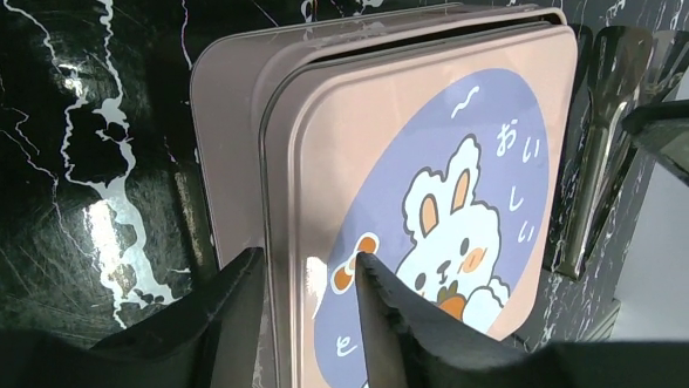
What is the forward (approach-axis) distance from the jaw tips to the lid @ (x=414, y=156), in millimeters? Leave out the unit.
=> 35
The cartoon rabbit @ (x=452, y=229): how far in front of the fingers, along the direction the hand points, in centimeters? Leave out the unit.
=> 3.7
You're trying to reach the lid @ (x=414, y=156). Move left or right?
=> right
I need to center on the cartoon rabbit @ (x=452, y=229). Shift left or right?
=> right
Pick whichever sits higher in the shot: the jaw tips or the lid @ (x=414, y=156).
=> the lid @ (x=414, y=156)
